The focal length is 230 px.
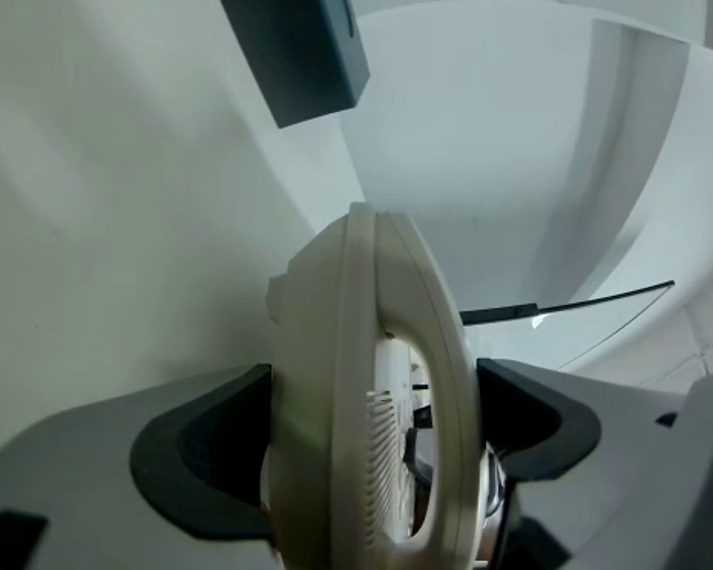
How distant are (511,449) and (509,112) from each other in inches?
23.84

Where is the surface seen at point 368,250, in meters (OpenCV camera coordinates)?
(0.004, -0.013, 0.084)

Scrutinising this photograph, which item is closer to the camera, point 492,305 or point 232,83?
point 232,83

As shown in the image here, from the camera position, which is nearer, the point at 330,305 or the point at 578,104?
the point at 330,305

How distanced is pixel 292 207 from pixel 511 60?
52.6cm

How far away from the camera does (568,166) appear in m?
0.430

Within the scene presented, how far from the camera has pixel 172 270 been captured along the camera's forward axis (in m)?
0.095

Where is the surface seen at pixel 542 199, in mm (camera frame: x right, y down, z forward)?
(551, -243, 536)

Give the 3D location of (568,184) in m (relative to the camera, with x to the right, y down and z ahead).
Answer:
(0.610, -0.277, 0.473)

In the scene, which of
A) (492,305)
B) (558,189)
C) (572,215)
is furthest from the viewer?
(492,305)

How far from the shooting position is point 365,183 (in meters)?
0.586

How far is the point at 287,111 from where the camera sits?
15.2 centimetres

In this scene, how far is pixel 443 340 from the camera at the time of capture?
0.071 metres

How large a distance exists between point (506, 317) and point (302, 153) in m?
0.546

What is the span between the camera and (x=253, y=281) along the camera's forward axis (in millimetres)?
150

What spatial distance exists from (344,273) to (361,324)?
0.019m

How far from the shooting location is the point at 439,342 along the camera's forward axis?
0.233 ft

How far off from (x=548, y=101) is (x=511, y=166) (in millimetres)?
187

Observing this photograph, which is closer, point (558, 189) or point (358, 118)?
point (358, 118)

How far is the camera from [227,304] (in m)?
0.128

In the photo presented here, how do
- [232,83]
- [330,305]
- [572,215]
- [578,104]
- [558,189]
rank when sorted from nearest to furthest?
[330,305], [232,83], [578,104], [558,189], [572,215]

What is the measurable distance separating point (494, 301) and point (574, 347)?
1.429ft

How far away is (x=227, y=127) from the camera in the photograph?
0.118 meters
